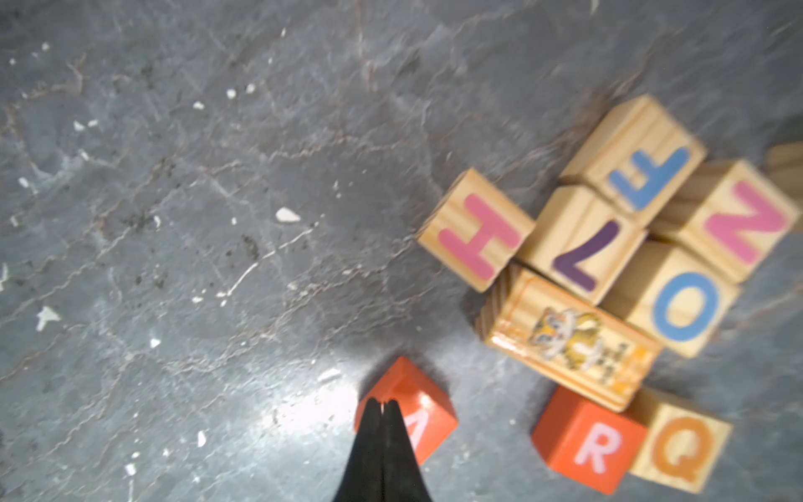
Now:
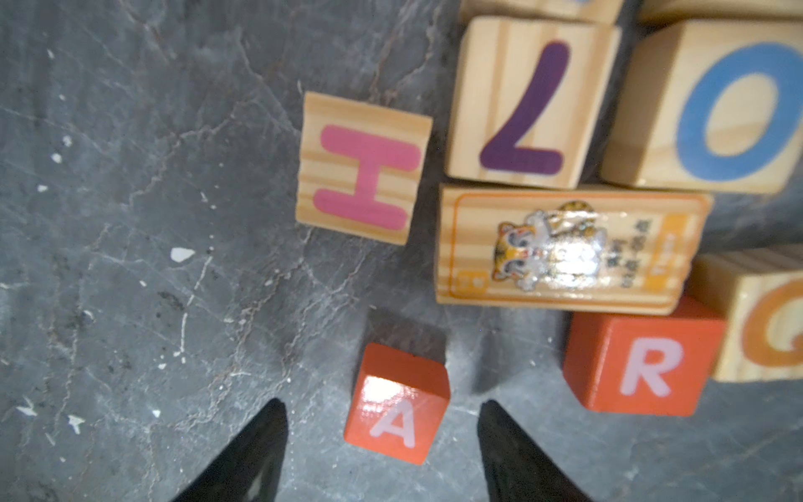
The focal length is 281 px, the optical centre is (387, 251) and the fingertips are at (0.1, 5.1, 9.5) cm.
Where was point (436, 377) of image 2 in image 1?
[447, 404]
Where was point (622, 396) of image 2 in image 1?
[574, 464]
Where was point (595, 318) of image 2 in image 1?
[575, 399]
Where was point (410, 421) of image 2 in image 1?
[420, 431]
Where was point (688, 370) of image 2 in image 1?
[619, 458]
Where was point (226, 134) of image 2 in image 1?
[380, 155]
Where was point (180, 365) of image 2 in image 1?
[216, 306]
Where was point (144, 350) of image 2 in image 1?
[190, 278]
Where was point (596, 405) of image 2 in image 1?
[556, 465]
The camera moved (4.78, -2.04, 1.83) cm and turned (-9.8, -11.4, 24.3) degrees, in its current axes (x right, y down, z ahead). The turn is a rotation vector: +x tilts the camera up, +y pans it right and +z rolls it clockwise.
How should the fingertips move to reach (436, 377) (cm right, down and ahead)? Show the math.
In image 1: (447, 404)
Lens distortion: small
With the camera's turn undone = (447, 404) rotated by (9.8, 11.4, -24.3) degrees = (551, 308)
Disparity in x = 551 - 436 = 115 px
Pixels from centre = 551 - 387 = 164 px
Depth = (focal length × move right - pixels from centre × move ahead) / disparity = (281 × 4.78 - 164 × 1.83) / 115 = (1343.18 - 300.12) / 115 = 1043.06 / 115 = 9.1 cm
Right of the camera ≈ 1.6 cm
Down from the camera ≈ 3.8 cm
Offset = (right, down, depth) - fingertips = (1.6, 3.8, 9.1) - (0.1, 5.1, 9.5) = (1.5, -1.3, -0.4) cm
Between the fingers? maybe
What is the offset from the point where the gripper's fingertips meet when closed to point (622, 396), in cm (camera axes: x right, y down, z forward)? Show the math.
In image 1: (574, 464)
Lens distortion: small
With the camera's turn undone = (574, 464) rotated by (9.8, 11.4, -24.3) degrees = (718, 318)
Disparity in x = 718 - 622 = 96 px
Pixels from centre = 718 - 387 = 331 px
Depth = (focal length × move right - pixels from centre × move ahead) / disparity = (281 × 4.78 - 331 × 1.83) / 96 = (1343.18 - 605.73) / 96 = 737.45 / 96 = 7.7 cm
Right of the camera ≈ 6.5 cm
Down from the camera ≈ 3.7 cm
Offset = (right, down, depth) - fingertips = (6.5, 3.7, 7.7) - (0.1, 5.1, 9.5) = (6.4, -1.4, -1.8) cm
Between the fingers? no
